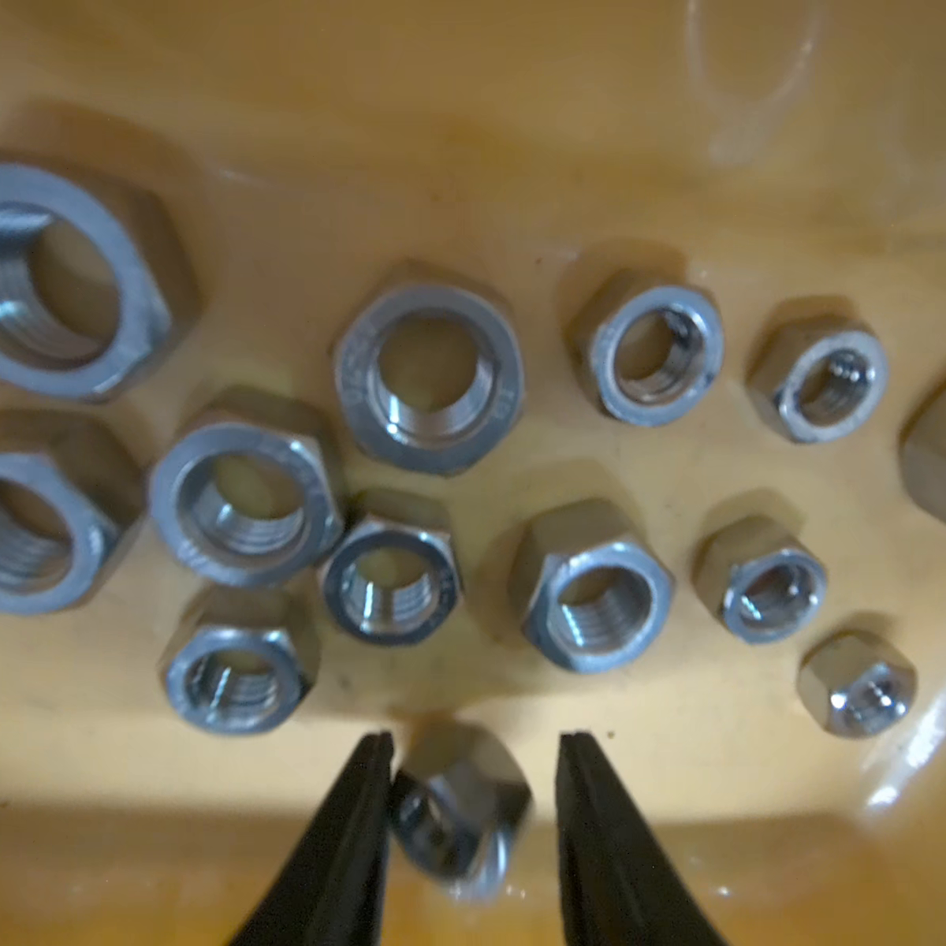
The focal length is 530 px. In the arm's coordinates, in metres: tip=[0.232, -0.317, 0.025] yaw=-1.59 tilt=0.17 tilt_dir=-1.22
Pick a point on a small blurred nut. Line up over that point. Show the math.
Small blurred nut: pixel (456, 807)
Spot straight below the gripper: (482, 749)
Gap right in the image ≈ -0.005 m
Gap up in the image ≈ -0.005 m
Image right, in the arm's axes = (cos(yaw), sin(yaw)) = (cos(-1.59), sin(-1.59)) = (-0.019, -1.000)
Image up, in the arm's axes = (-sin(yaw), cos(yaw)) = (1.000, -0.019)
Move = gap right × image right + gap up × image up = -0.005 × (-0.019, -1.000) + (-0.005) × (1.000, -0.019) = (-0.005, 0.005) m
Goal = tip + move = (0.232, -0.317) + (-0.005, 0.005) = (0.227, -0.312) m
Length of the move = √((-0.005)² + 0.005²) = 0.007 m
Lined up before moving (within 0.02 m)? 0.007 < 0.02, so yes
